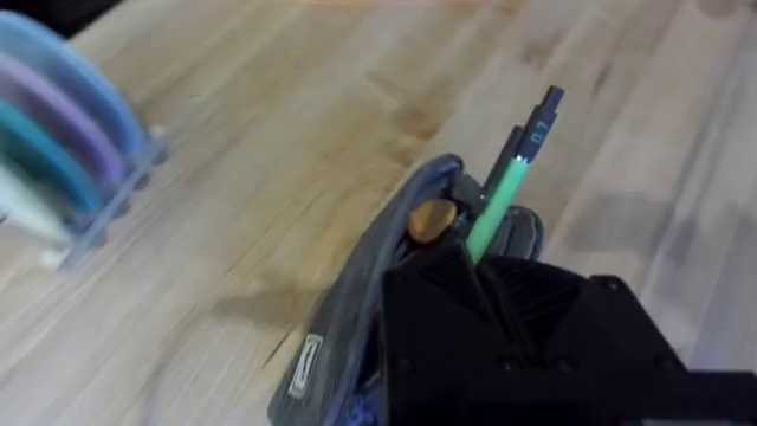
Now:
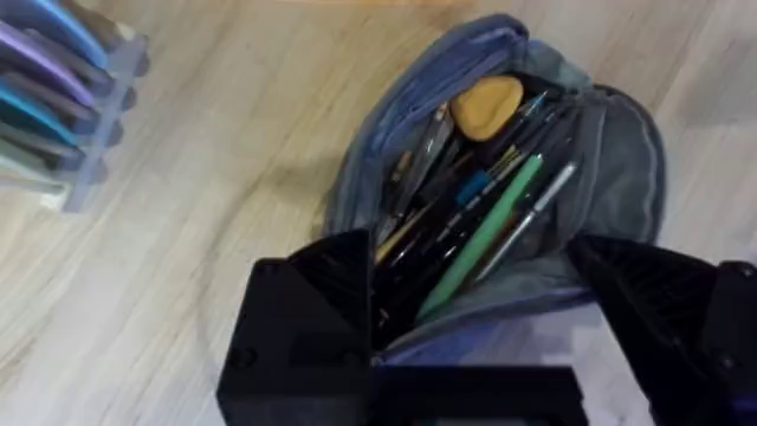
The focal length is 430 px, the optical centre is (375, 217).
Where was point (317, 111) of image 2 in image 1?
[297, 210]
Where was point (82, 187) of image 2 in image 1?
[81, 249]
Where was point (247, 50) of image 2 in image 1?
[247, 157]
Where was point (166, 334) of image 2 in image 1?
[130, 392]
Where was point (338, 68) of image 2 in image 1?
[318, 179]
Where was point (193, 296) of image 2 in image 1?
[164, 357]
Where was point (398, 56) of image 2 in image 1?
[365, 176]
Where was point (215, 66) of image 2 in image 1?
[219, 166]
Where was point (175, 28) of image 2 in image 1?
[191, 134]
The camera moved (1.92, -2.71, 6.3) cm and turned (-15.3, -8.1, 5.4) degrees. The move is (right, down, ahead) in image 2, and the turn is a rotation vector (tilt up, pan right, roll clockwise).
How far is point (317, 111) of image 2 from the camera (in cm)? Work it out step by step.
Same point in image 1: (297, 210)
Lens distortion: small
Corrected for the turn = (297, 210) rotated by (15.3, 8.1, -5.4) degrees = (351, 98)
Parallax in x = 351 - 317 = 34 px
Pixels from centre = 351 - 375 = -24 px
Depth = (focal length * move right - pixels from centre * move ahead) / parallax = (430 * 1.92 - (-24) * 6.3) / 34 = (825.6 - (-151.2)) / 34 = 976.8 / 34 = 28.7 cm
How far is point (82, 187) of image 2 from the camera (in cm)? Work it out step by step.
Same point in image 1: (81, 249)
Lens distortion: small
Corrected for the turn = (81, 249) rotated by (15.3, 8.1, -5.4) degrees = (160, 158)
Parallax in x = 160 - 82 = 78 px
Pixels from centre = 160 - 375 = -215 px
Depth = (focal length * move right - pixels from centre * move ahead) / parallax = (430 * 1.92 - (-215) * 6.3) / 78 = (825.6 - (-1354.5)) / 78 = 2180.1 / 78 = 27.9 cm
